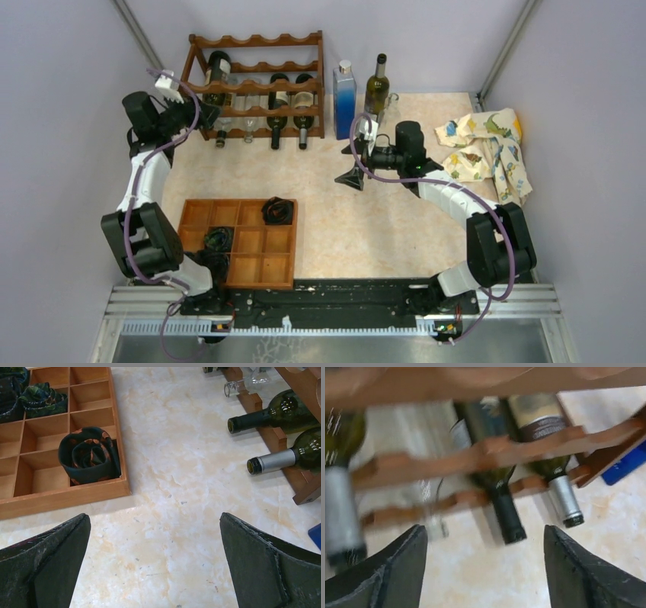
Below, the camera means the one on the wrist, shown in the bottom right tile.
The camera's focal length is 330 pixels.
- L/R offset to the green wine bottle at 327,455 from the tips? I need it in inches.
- 4.4 inches to the left to line up with the green wine bottle at 327,455.
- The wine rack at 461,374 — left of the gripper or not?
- Yes.
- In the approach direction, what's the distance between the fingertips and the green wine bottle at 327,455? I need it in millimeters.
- Something like 87 millimeters.
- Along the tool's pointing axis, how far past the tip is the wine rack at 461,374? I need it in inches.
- Approximately 3.7 inches.
